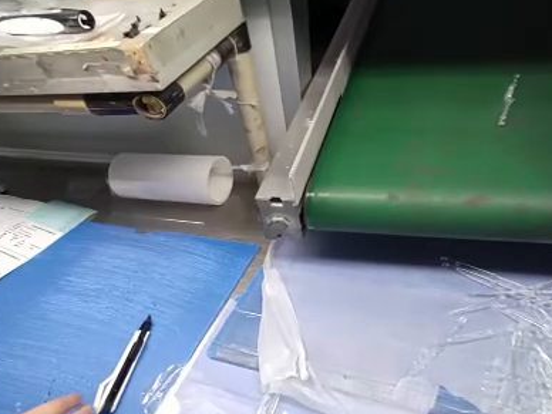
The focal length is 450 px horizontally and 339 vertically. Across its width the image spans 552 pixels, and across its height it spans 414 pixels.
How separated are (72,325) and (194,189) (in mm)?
285

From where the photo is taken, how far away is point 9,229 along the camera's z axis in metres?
0.676

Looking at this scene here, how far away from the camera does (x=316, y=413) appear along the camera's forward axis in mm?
367

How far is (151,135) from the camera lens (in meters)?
0.693

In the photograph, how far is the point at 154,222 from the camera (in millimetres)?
651

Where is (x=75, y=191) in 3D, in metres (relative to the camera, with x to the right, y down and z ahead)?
(-0.346, -0.035, 0.759)

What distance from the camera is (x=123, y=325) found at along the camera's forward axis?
0.483 m

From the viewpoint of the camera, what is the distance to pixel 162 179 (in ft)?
2.089

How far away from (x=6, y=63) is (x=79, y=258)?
0.331 m

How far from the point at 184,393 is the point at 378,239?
0.319m

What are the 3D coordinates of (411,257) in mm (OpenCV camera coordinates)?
(153, 78, 524)

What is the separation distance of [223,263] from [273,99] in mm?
272

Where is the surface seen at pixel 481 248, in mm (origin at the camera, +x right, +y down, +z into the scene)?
(229, 64, 528)

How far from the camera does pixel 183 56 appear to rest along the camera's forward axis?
39.3 cm

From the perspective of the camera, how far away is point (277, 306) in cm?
47.2

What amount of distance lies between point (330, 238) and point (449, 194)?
176mm

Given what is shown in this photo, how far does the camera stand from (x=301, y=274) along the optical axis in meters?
0.511
